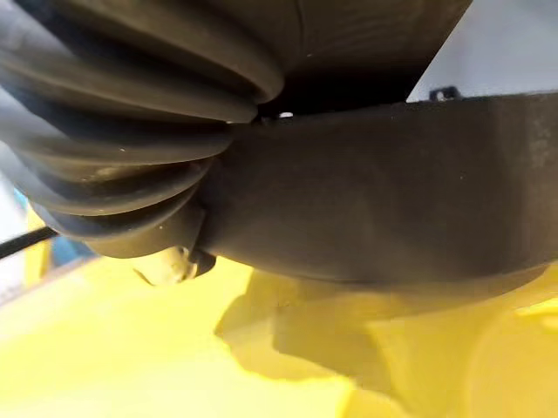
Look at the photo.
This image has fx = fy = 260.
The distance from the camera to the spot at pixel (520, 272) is 101 mm.
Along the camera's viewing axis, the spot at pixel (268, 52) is 54 mm out.
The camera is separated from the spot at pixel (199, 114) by 52 mm.
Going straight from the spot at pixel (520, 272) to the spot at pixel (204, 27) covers 131 mm.
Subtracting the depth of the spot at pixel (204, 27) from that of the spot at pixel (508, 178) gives 45 mm.
